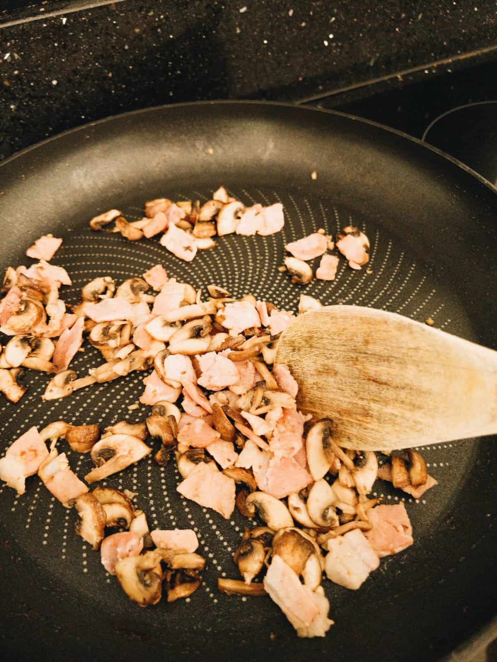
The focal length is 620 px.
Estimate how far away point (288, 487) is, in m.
0.302
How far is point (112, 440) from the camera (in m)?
0.309
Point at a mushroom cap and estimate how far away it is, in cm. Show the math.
Location: (270, 510)
Edges: (249, 495), (292, 526)
Size in the image = √((292 − 249)² + (526 − 495)²) = 53 px
Real size ≈ 2.5 cm
Distance from the camera = focal length × real size ÷ size in the image = 620 × 2.5 ÷ 53 = 29.2 cm
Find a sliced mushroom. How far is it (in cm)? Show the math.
Location: (115, 455)
Edges: (85, 476), (142, 441)
Size in the image = √((142 − 85)² + (476 − 441)²) = 67 px
Real size ≈ 3.3 cm
Distance from the camera = focal length × real size ÷ size in the image = 620 × 3.3 ÷ 67 = 30.5 cm
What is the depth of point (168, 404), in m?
0.323
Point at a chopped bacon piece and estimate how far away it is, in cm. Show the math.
Location: (209, 489)
Edges: (188, 475), (234, 505)
Size in the image = √((234 − 188)² + (505 − 475)²) = 55 px
Real size ≈ 2.6 cm
Distance from the camera = focal length × real size ÷ size in the image = 620 × 2.6 ÷ 55 = 29.3 cm
